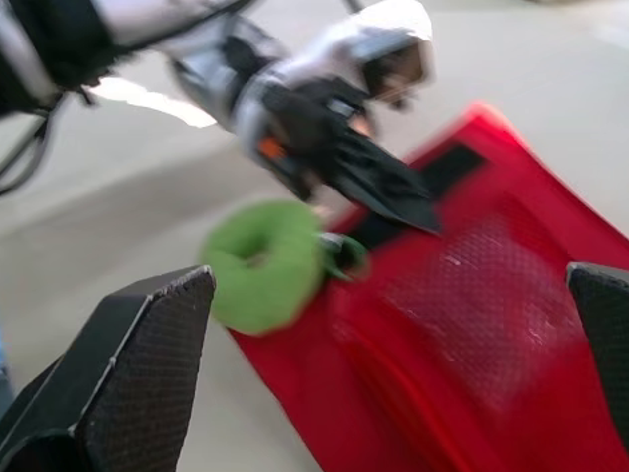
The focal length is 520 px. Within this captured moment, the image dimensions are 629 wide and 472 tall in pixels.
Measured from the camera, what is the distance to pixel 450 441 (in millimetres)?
197

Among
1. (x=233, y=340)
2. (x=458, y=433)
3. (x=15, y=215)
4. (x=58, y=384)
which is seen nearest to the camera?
(x=58, y=384)

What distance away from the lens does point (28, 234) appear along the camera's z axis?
346 millimetres

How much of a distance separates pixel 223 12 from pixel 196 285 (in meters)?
0.244

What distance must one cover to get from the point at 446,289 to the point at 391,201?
0.050m

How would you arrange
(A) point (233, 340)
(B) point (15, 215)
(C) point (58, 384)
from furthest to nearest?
(B) point (15, 215)
(A) point (233, 340)
(C) point (58, 384)

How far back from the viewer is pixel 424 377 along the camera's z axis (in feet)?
0.701

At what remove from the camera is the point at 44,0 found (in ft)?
0.920

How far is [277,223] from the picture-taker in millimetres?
250

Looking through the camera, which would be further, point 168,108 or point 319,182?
point 168,108

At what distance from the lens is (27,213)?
1.186 feet

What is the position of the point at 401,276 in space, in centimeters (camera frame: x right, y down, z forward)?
(4.0, 1.8, 23.4)

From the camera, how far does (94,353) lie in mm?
65

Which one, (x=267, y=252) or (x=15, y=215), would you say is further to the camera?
(x=15, y=215)

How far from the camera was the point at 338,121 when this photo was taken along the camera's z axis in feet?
0.850

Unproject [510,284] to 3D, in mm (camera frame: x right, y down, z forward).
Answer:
(88, 22, 227)

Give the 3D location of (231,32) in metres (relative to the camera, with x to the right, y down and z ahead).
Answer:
(-0.046, -0.113, 0.294)

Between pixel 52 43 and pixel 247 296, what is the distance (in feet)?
0.597

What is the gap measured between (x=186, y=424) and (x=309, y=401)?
15.4cm

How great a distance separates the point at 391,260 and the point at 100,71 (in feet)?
0.665

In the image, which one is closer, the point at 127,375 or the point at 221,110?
the point at 127,375

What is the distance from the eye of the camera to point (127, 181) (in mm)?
375

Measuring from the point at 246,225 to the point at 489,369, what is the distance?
0.427 feet
